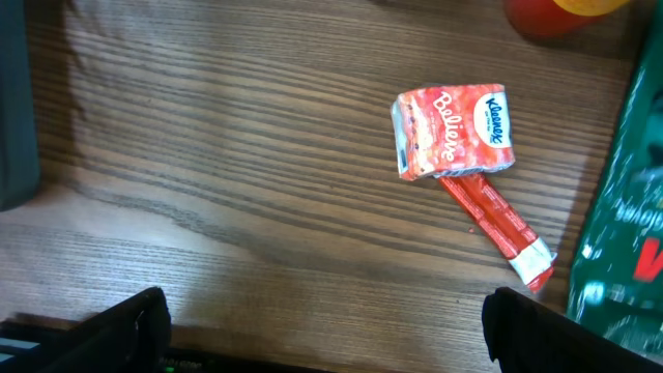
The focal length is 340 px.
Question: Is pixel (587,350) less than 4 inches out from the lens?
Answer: yes

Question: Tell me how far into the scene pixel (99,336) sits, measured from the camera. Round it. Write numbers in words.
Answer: three inches

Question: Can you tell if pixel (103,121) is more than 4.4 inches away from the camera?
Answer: yes

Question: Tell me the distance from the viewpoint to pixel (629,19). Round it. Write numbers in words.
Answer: nine inches

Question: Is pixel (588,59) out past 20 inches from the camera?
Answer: no

